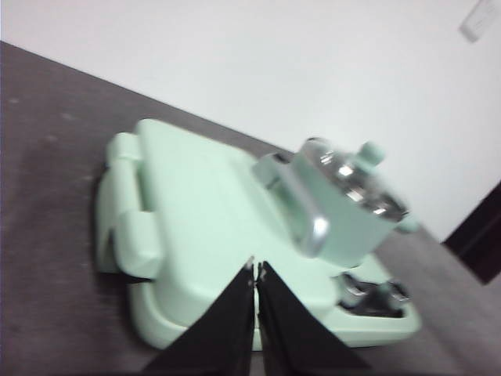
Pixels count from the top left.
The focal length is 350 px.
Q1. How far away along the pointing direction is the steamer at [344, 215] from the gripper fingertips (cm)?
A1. 25.8 cm ahead.

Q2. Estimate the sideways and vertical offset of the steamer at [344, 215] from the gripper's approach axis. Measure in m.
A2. Move the gripper 0.098 m to the right and 0.097 m down.

